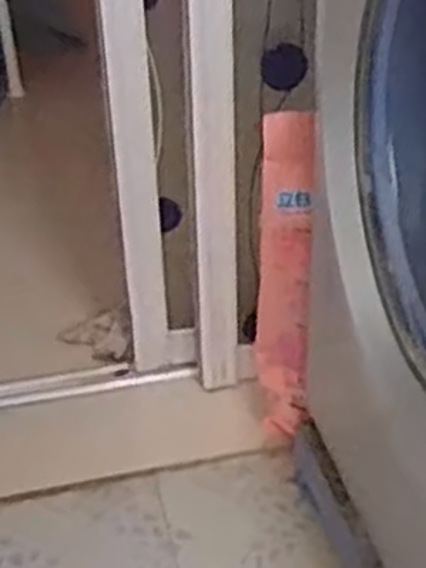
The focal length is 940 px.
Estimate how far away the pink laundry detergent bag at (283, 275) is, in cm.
109.3
